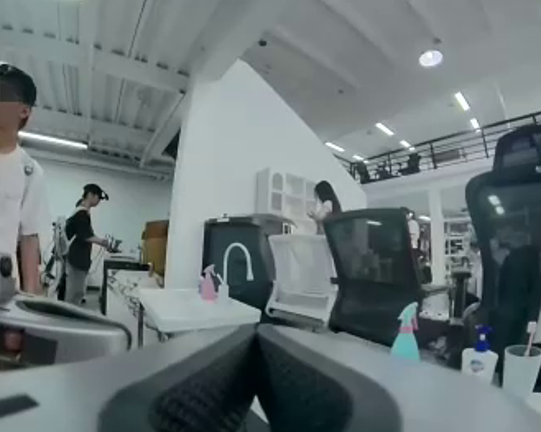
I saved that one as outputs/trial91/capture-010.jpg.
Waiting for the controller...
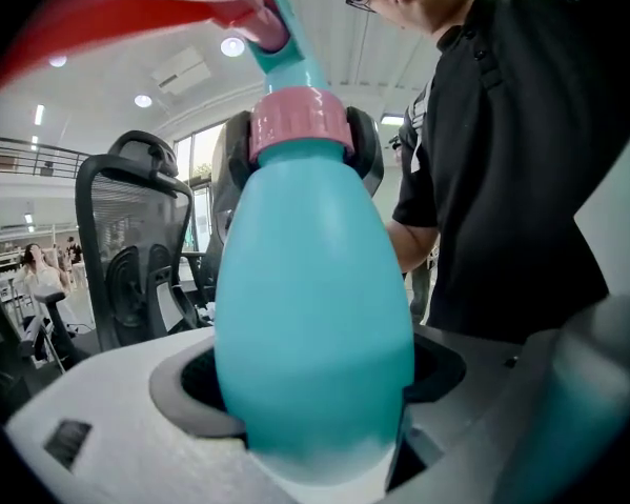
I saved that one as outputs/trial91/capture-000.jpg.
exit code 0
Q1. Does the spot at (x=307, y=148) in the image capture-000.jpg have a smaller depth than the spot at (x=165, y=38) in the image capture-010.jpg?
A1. yes

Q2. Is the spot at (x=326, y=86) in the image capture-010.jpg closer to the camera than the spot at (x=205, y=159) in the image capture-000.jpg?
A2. no

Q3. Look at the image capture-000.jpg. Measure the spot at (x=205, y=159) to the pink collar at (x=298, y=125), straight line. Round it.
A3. 19 ft

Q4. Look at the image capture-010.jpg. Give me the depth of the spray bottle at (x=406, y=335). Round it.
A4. 2 ft

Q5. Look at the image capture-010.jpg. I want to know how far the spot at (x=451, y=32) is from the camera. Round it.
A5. 12 ft

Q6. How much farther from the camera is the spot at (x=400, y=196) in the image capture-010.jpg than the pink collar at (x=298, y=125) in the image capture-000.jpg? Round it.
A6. 18 ft

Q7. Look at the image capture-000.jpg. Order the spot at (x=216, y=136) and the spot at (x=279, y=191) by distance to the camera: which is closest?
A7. the spot at (x=279, y=191)

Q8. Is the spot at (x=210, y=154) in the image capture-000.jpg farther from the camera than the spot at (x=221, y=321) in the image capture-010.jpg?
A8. yes

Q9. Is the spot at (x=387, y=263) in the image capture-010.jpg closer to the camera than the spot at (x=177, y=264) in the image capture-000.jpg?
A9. no

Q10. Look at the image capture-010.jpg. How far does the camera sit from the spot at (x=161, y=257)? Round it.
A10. 8 ft

